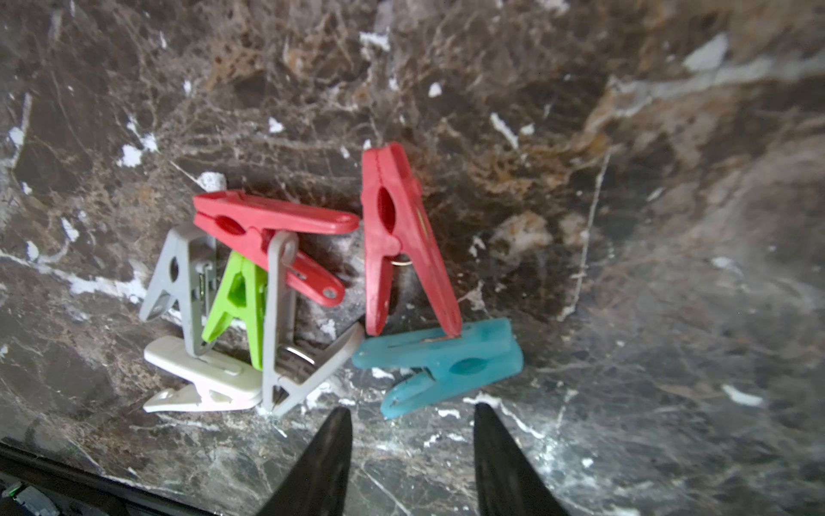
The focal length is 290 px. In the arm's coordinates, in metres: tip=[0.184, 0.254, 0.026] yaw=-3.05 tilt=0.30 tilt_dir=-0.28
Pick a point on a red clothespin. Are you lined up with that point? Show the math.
Red clothespin: pixel (396, 222)
Spot straight below the gripper: (418, 404)
Gap right in the image: about -0.006 m
Gap up in the image: about 0.061 m
Image right, in the arm's axes = (cos(yaw), sin(yaw)) = (cos(-3.05), sin(-3.05)) = (-0.996, -0.091)
Image up, in the arm's axes = (-sin(yaw), cos(yaw)) = (0.091, -0.996)
Move = gap right * image right + gap up * image up = -0.006 * (-0.996, -0.091) + 0.061 * (0.091, -0.996) = (0.012, -0.060) m
Target = tip + move = (0.184, 0.254) + (0.012, -0.060) = (0.196, 0.194) m
Distance to move = sqrt(0.012^2 + (-0.060)^2) = 0.061 m
Lined up (within 0.02 m)? 0.061 >= 0.02, so no
